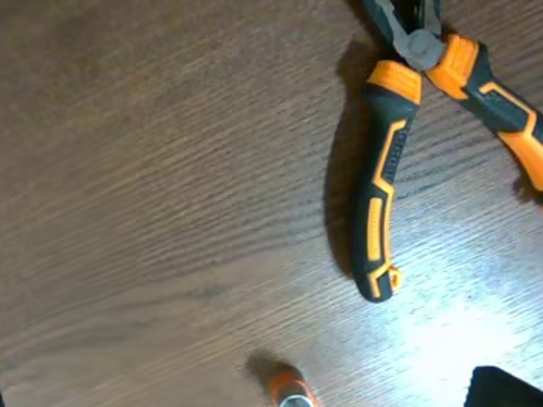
(1) Which object has the greater depth, the spot at pixel [287, 353] or the spot at pixel [84, 210]? Reply in plain English.
Solution: Seen from the camera, of the spot at pixel [287, 353] and the spot at pixel [84, 210] the further one is the spot at pixel [287, 353].
(2) between the spot at pixel [118, 190] and the spot at pixel [283, 356] which is further from camera
Reply in plain English.
Solution: Of the spot at pixel [118, 190] and the spot at pixel [283, 356], the one with the larger depth is the spot at pixel [283, 356].
(3) From the camera, how far is the spot at pixel [403, 5]? Reply in plain English.
Solution: Judging by eye, the spot at pixel [403, 5] is 20.7 cm from the camera.
(4) Checking: how far is the spot at pixel [97, 205] from my camera right now? Reply in plain English.
Solution: The distance between the lens and the spot at pixel [97, 205] is 20.7 cm.
(5) How far is the spot at pixel [287, 353] located from the spot at pixel [118, 190]? Reply in plain English.
Solution: The actual distance between the spot at pixel [287, 353] and the spot at pixel [118, 190] is close to 11.4 cm.
(6) Guess how far the spot at pixel [184, 89] is from the lens. Reply in plain English.
Solution: The depth of the spot at pixel [184, 89] is 20.1 cm.
